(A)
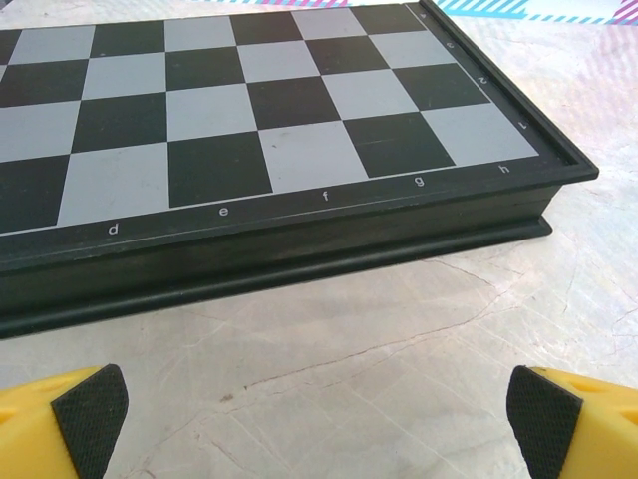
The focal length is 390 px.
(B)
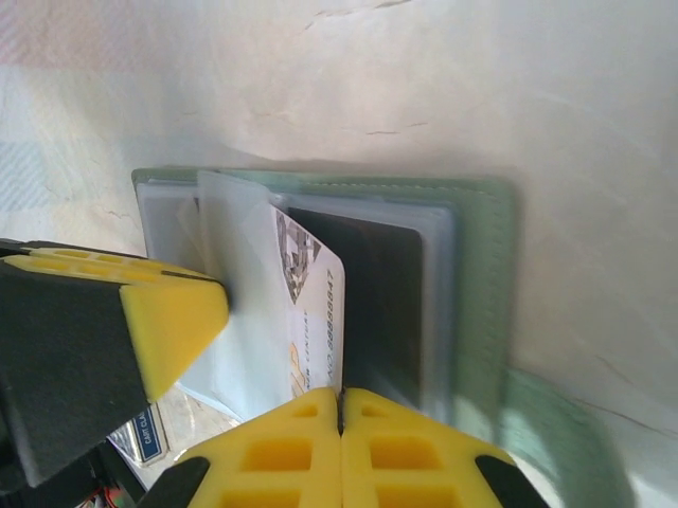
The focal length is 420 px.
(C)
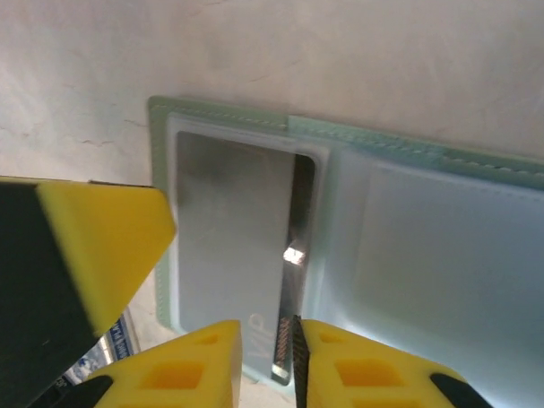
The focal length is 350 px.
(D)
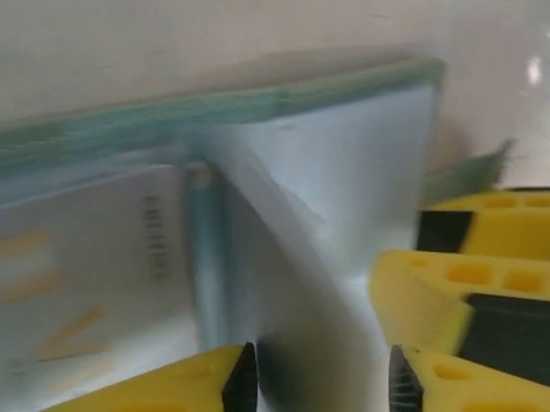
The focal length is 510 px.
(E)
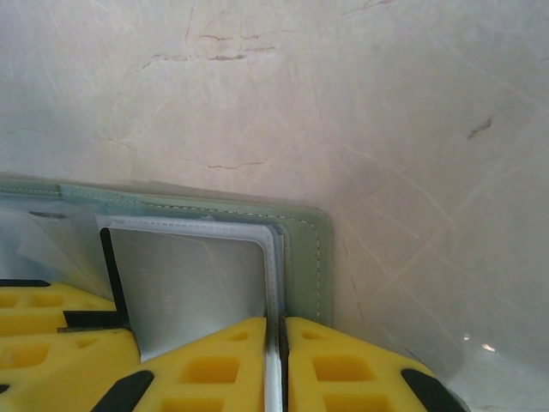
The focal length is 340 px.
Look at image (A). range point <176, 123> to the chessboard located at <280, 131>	1.9 in.
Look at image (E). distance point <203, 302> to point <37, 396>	1.7 in.
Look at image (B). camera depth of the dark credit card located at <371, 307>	4.3 in.
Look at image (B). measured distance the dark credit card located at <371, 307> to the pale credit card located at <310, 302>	0.6 in.
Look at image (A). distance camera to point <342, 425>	5.6 in.
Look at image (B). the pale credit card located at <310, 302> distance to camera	4.2 in.
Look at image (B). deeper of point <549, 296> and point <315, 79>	Point <315, 79>.
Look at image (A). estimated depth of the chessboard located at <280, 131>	7.0 in.
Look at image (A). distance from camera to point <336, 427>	5.5 in.
